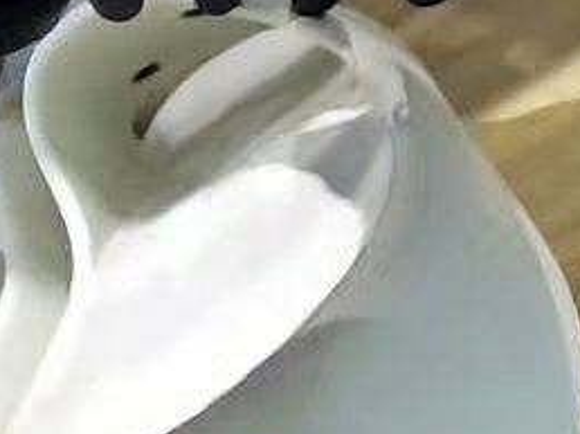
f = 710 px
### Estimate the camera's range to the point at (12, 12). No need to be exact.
6cm

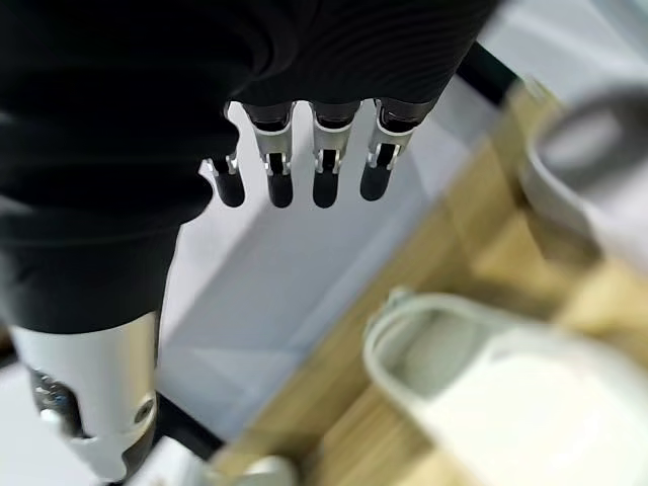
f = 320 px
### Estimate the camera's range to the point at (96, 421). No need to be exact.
7cm

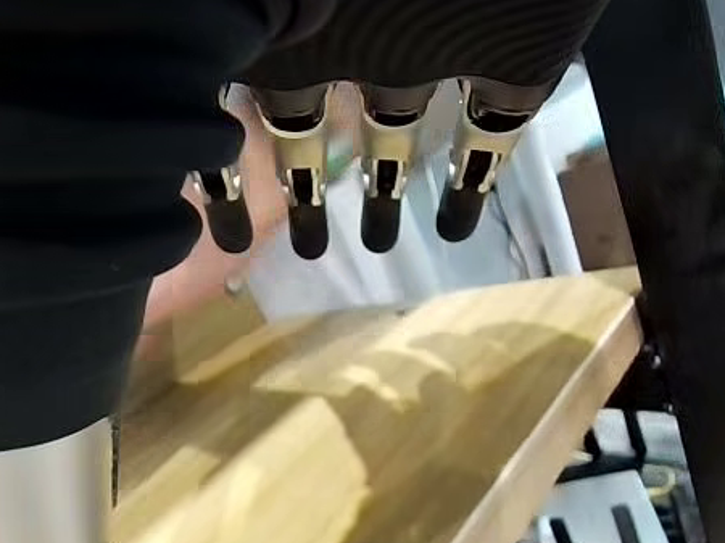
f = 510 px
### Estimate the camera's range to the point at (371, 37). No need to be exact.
8cm

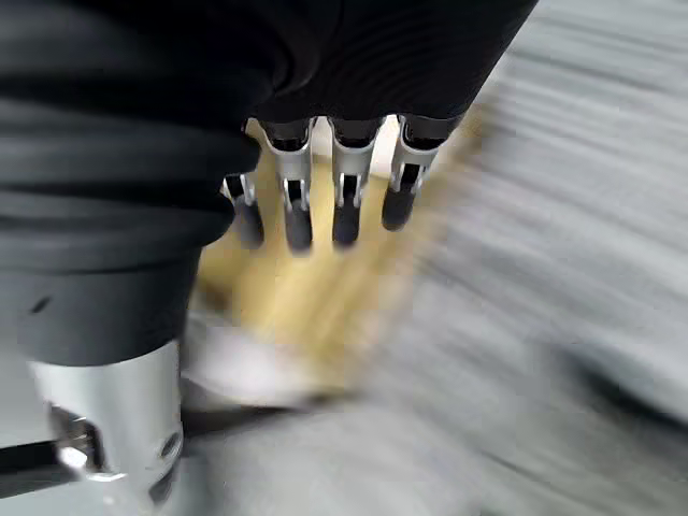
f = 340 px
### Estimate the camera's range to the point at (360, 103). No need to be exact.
8cm

